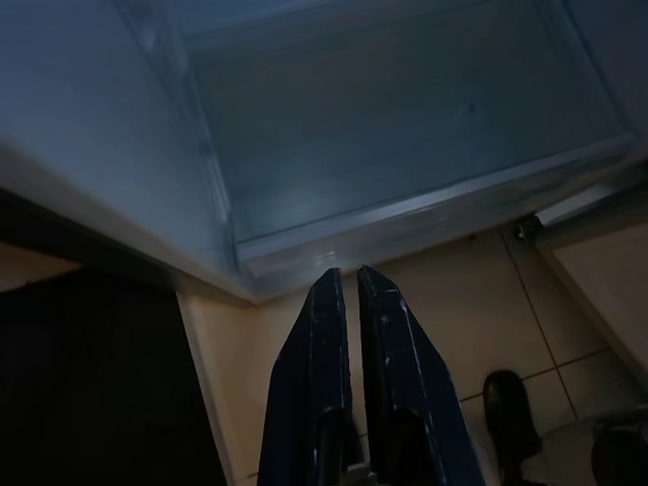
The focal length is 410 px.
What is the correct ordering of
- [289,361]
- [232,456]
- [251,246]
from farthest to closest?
[232,456] → [251,246] → [289,361]

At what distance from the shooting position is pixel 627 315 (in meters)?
0.641

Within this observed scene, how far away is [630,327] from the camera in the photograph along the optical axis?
645 mm

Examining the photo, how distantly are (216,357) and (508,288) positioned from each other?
1.672ft

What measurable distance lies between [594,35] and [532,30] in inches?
3.41

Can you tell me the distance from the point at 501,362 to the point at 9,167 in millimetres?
717

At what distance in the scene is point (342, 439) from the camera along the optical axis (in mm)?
66

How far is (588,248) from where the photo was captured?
57.3 centimetres

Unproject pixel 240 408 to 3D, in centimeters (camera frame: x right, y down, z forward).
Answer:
(-13.4, 26.0, 64.0)

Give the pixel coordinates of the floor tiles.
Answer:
[446, 305]

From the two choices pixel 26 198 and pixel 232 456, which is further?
pixel 232 456

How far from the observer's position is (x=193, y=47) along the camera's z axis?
0.471 metres

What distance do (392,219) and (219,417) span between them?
43.5 cm

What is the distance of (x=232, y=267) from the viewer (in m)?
0.395

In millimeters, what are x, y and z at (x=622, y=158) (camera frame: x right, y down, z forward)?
(339, -99, 456)

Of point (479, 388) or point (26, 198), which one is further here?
point (479, 388)

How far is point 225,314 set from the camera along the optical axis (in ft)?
2.195

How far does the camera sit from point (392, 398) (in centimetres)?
6.6
